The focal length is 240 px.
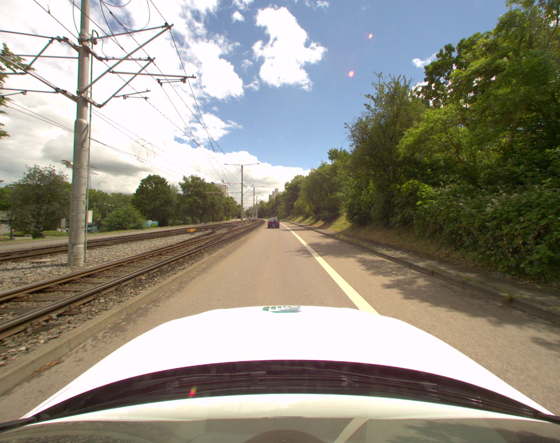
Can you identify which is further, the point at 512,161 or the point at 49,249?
the point at 49,249

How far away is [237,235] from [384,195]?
38.2 ft

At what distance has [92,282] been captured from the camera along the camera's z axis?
5.75 meters

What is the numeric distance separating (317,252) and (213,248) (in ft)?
16.9

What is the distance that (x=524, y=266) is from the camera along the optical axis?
501 cm

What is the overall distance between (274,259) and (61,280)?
589cm

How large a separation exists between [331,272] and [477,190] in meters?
6.01

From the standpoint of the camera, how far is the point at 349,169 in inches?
572

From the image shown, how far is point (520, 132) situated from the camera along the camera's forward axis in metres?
6.53

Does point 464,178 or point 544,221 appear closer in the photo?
point 544,221

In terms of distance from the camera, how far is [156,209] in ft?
187

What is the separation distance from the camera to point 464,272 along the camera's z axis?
5681 mm

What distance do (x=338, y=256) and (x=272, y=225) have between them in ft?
78.8

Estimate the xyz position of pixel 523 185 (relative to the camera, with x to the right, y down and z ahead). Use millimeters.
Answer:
(5942, -878, 5804)

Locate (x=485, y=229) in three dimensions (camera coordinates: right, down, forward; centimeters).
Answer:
(536, 19, 623)

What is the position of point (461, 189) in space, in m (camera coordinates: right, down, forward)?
(6.35, -1.12, 8.31)

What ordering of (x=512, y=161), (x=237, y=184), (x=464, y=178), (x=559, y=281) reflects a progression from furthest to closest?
(x=237, y=184) → (x=464, y=178) → (x=512, y=161) → (x=559, y=281)

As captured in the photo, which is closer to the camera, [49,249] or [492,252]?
[492,252]

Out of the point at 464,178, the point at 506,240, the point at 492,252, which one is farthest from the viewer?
the point at 464,178

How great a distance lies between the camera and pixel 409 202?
37.3 feet

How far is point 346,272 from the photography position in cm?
663

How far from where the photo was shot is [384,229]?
47.5 feet

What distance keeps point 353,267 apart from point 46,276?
8338mm
